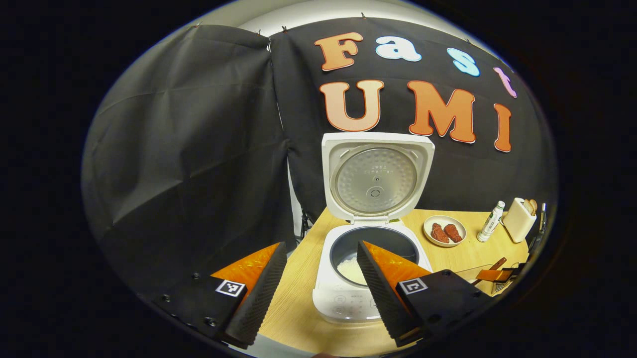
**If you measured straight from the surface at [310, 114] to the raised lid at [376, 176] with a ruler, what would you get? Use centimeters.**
Approximately 72.5 centimeters

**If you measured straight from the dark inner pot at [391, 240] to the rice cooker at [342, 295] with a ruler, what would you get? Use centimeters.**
Approximately 24.7 centimeters

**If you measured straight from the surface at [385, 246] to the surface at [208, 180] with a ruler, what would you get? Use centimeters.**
Approximately 67.1 centimeters

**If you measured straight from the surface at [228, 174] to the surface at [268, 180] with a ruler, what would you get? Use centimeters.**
Approximately 30.3 centimeters

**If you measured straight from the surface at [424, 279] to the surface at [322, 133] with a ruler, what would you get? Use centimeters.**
Approximately 93.7 centimeters

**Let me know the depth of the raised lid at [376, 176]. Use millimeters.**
Approximately 339 millimeters

